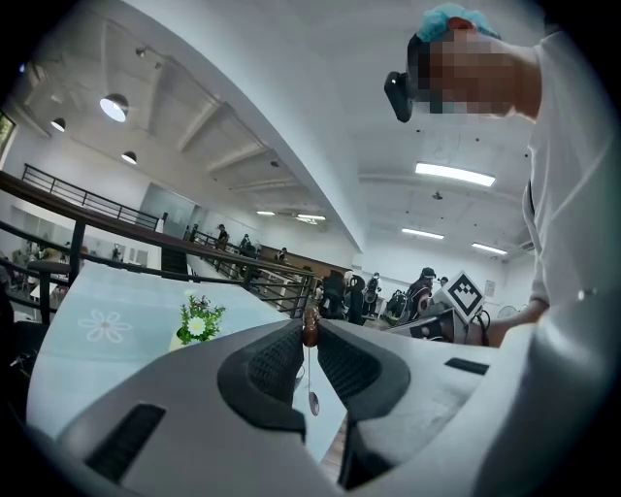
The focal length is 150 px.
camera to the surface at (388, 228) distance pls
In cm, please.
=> The camera is 592.1 cm from the surface at (388, 228).
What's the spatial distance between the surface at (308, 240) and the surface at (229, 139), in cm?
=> About 495.4 cm apart.
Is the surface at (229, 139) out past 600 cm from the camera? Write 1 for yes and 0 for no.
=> 0
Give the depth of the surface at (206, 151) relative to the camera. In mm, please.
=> About 4331 mm.
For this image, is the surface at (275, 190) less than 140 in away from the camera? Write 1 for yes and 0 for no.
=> 0
